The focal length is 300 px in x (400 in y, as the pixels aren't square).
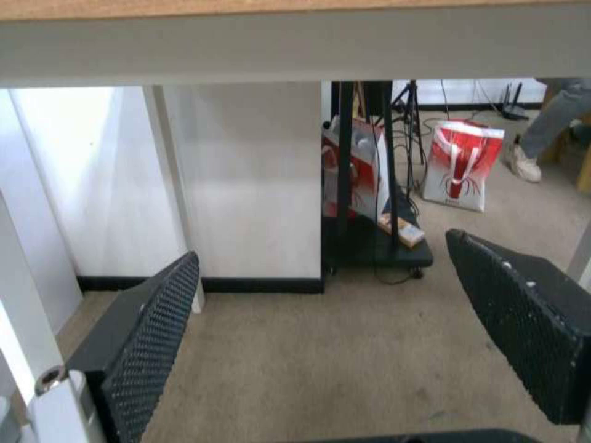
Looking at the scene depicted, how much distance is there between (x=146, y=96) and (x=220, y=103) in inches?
7.55

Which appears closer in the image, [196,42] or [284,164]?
[196,42]

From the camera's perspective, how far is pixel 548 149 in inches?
72.13

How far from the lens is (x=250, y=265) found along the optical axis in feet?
3.401

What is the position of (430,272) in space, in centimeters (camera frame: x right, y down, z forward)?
(50.8, 13.2, 113.9)

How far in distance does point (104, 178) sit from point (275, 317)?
0.636 metres

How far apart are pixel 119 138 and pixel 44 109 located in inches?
8.42

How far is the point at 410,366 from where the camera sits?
0.849m

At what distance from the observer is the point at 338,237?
43.81 inches

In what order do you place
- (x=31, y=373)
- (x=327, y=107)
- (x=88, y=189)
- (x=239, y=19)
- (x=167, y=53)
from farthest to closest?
(x=327, y=107) → (x=88, y=189) → (x=31, y=373) → (x=167, y=53) → (x=239, y=19)

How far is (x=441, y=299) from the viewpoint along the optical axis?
1031 millimetres

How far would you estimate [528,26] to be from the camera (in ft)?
0.582

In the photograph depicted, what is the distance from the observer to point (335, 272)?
114.7cm

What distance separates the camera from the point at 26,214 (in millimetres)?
866

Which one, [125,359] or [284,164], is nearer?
[125,359]

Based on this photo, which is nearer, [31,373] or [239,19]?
[239,19]

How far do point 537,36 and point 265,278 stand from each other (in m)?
0.938

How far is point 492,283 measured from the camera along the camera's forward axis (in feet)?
0.296

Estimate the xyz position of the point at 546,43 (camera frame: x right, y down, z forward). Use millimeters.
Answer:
(157, -87, 187)

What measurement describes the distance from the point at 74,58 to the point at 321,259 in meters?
0.873

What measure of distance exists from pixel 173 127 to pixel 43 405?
0.891m

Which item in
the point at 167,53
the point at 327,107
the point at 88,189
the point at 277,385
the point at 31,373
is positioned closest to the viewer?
the point at 167,53

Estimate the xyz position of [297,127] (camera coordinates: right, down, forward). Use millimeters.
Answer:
(0, -211, 853)
